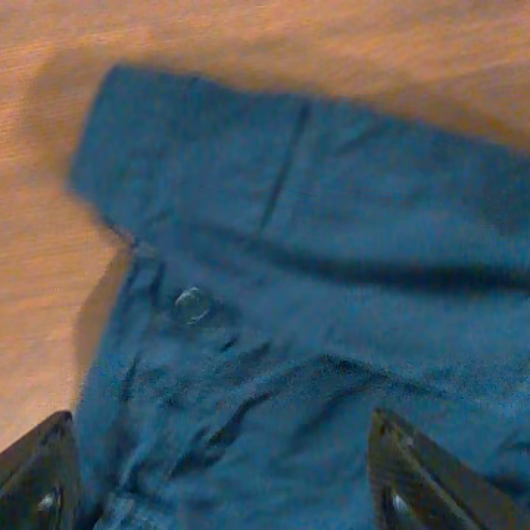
Identify whether the blue fabric near (442,280) is left or right of the gripper in the image.
=> right
Could you tell me how far to the left or right the metal button near (193,302) is from the fingers? In inches, please. Positive means right.
=> -0.7
I need the approach-axis distance from the fingertips to the metal button near (193,302). In inches, please.
=> 6.0
